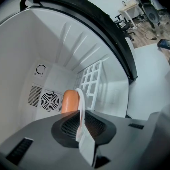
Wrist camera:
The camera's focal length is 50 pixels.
Question: What's the range from the camera to the round fan grille at x=49, y=101? Answer in a sentence.
Answer: Judging by eye, the round fan grille at x=49, y=101 is 18 cm from the camera.

Question: Checking: how far is the small dial at x=41, y=69 from my camera right now? Answer in a sentence.
Answer: The range from the camera to the small dial at x=41, y=69 is 18 cm.

Question: Give the depth of point x=69, y=56 relative to the camera. Answer in a sentence.
Answer: The distance from the camera to point x=69, y=56 is 15 cm.

Question: Between point x=40, y=69 and point x=72, y=39, which is further from where the shot was taken? Answer in a sentence.
Answer: Given point x=72, y=39 and point x=40, y=69, the farther one from the lens is point x=40, y=69.

Question: please estimate depth for point x=59, y=66
Answer in a sentence.
Answer: Point x=59, y=66 sits 22 cm from the camera.

Question: Depth of point x=101, y=42 from the viewer? Answer in a sentence.
Answer: Judging by eye, point x=101, y=42 is 9 cm from the camera.

Question: What's the z-distance of point x=40, y=52 from the camera? Answer in a sentence.
Answer: Point x=40, y=52 is at a depth of 13 cm.

Question: Camera distance of point x=82, y=58? Answer in a sentence.
Answer: In camera coordinates, point x=82, y=58 has a depth of 16 cm.

